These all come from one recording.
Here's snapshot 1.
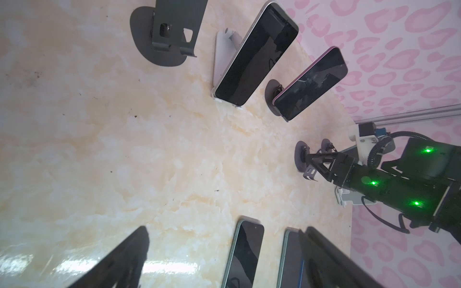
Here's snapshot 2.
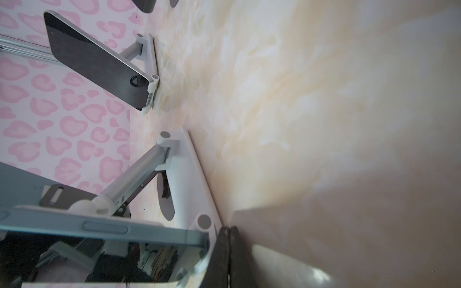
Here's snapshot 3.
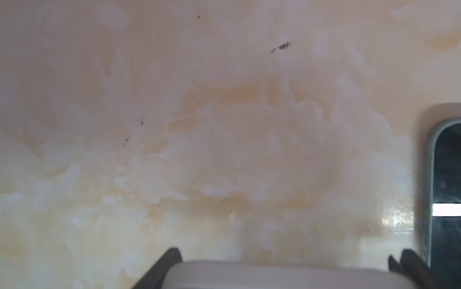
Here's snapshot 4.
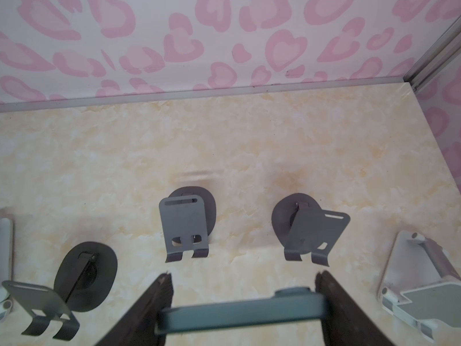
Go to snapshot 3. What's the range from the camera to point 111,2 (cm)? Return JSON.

{"result_cm": 14.5}

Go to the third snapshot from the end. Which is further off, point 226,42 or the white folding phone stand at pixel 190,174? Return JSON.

{"result": "white folding phone stand at pixel 190,174"}

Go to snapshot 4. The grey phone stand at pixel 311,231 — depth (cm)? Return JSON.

{"result_cm": 21.5}

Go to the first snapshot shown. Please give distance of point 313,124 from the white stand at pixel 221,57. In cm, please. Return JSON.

{"result_cm": 37.1}

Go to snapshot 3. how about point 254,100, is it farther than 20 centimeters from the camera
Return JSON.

{"result": false}

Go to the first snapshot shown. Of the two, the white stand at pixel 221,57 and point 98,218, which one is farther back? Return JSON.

{"result": "white stand at pixel 221,57"}

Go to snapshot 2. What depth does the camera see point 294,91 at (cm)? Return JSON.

{"result_cm": 6.9}

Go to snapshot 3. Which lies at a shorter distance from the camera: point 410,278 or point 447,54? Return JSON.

{"result": "point 410,278"}

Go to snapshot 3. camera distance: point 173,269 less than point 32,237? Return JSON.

{"result": true}

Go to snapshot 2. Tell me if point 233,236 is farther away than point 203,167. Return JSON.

{"result": false}

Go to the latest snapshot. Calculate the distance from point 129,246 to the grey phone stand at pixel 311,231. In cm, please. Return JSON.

{"result_cm": 25.7}

